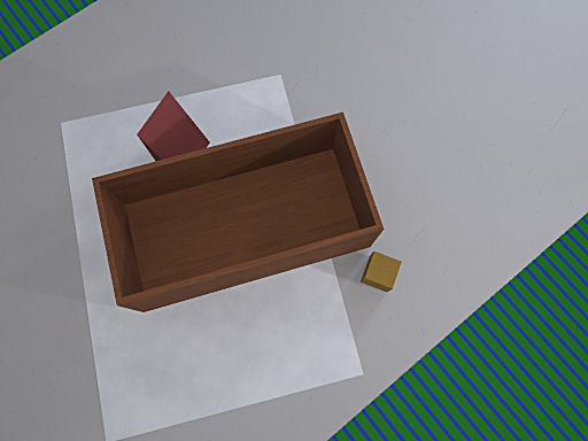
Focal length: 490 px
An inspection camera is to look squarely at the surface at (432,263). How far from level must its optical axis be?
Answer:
~90 deg.
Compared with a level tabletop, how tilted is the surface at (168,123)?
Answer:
~70 deg.
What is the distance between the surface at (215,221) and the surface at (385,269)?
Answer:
~0.211 m.
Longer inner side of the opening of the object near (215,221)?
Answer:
~0.268 m.
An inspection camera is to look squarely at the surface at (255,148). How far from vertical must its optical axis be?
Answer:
~90 deg.
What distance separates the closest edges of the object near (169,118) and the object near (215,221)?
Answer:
~0.007 m.
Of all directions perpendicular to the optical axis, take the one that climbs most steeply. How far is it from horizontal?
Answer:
~15 deg.
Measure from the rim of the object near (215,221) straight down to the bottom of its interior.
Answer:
~0.085 m.
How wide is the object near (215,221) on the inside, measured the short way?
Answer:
~0.127 m.
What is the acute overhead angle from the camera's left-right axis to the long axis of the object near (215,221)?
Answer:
~16 deg.
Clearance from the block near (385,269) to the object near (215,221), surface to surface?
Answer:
~0.010 m.
